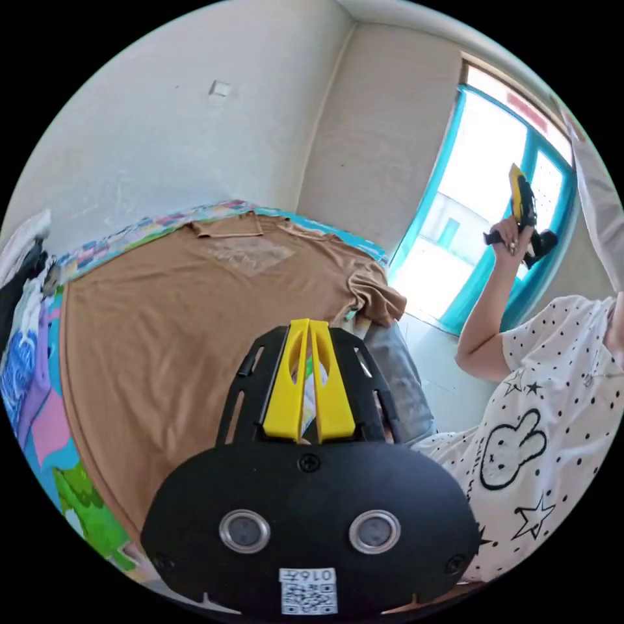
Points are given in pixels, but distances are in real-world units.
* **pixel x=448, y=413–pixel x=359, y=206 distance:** 1826 mm
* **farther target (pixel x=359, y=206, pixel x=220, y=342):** pixel x=359, y=206
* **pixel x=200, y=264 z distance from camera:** 377 mm
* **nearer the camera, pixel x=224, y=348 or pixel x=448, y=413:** pixel x=224, y=348
